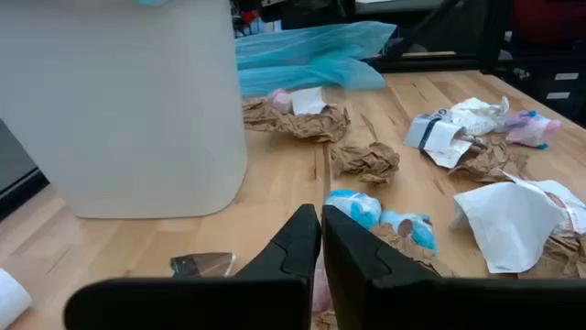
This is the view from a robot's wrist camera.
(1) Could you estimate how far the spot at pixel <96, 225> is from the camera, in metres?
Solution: approx. 0.305 m
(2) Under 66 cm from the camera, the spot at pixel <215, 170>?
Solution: yes
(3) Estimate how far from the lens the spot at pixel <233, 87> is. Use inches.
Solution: approx. 12.4 in
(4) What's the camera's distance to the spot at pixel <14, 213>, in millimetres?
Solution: approx. 331 mm
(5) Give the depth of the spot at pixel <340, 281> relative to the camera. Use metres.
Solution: approx. 0.082 m
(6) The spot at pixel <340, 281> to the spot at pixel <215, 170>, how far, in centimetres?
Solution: approx. 22.4 cm
